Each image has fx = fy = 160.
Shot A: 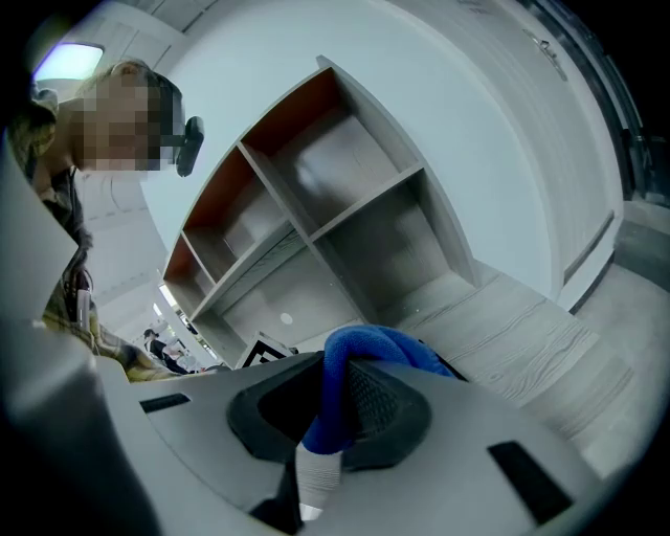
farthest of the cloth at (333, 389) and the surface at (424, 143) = surface at (424, 143)
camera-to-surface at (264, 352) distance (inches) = 7.7
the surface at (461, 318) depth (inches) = 9.7
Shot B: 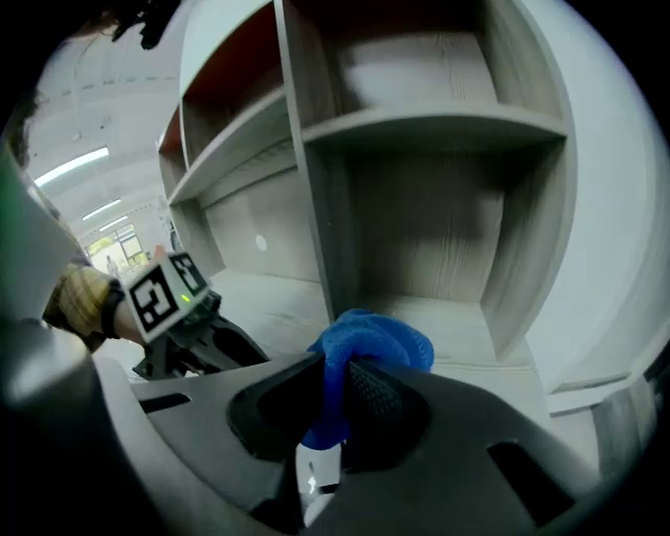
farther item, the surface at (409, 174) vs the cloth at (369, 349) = surface at (409, 174)
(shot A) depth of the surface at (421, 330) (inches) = 11.5
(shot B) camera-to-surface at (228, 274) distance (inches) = 21.5
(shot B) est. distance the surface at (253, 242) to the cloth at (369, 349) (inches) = 18.0
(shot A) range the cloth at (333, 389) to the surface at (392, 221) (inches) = 14.8
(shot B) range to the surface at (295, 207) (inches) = 12.8
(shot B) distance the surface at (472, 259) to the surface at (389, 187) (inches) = 7.2
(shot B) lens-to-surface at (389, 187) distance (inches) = 9.0
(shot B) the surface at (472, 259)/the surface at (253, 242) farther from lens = surface at (253, 242)
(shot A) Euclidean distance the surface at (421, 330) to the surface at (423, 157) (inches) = 12.7
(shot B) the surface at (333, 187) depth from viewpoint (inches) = 7.6
